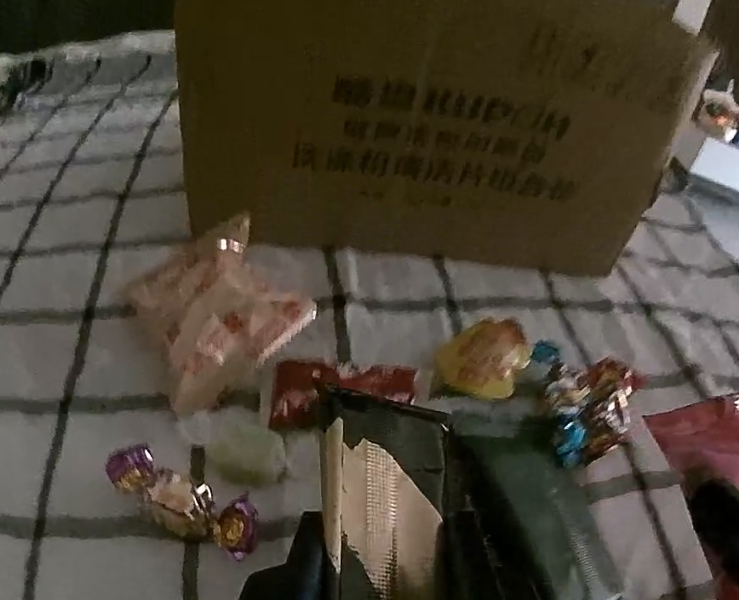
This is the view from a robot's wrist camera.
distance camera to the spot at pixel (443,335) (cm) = 23.3
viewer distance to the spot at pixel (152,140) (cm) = 35.2
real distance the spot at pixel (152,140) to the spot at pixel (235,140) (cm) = 17.3
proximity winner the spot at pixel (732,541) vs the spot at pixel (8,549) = spot at pixel (732,541)
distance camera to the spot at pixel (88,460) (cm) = 16.8
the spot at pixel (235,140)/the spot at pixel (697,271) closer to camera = spot at pixel (235,140)
